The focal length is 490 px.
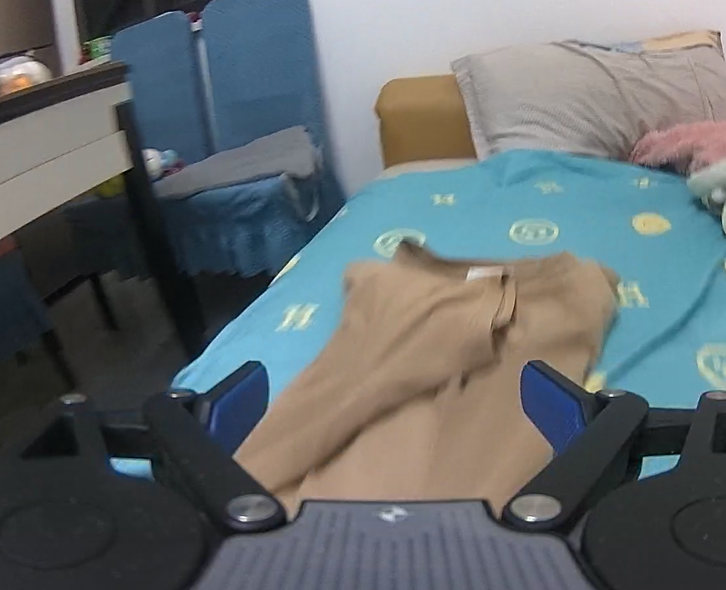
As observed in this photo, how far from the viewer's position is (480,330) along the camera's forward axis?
441 mm

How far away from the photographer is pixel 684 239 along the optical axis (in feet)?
1.843

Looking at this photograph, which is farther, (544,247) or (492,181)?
(492,181)

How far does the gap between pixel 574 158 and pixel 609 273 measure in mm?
454

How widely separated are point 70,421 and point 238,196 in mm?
1008

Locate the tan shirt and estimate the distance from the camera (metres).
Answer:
(433, 344), 0.443 metres

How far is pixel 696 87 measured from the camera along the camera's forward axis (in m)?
0.806

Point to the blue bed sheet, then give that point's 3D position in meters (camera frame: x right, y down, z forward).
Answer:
[636, 305], at (0.296, 0.016, 0.469)

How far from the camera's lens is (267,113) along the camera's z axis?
1.308 metres

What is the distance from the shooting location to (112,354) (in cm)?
144.8

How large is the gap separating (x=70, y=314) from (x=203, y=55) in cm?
109.5

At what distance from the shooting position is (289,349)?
0.517 m

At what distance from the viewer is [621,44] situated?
2.944ft

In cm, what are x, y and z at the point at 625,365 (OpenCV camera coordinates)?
(24.1, 6.9, 39.9)

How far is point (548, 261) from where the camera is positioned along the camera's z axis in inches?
20.70

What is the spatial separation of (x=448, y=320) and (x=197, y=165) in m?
1.003

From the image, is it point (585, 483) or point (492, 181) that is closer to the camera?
point (585, 483)

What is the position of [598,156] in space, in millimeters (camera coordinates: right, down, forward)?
(483, -282, 887)

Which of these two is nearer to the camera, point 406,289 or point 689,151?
point 406,289
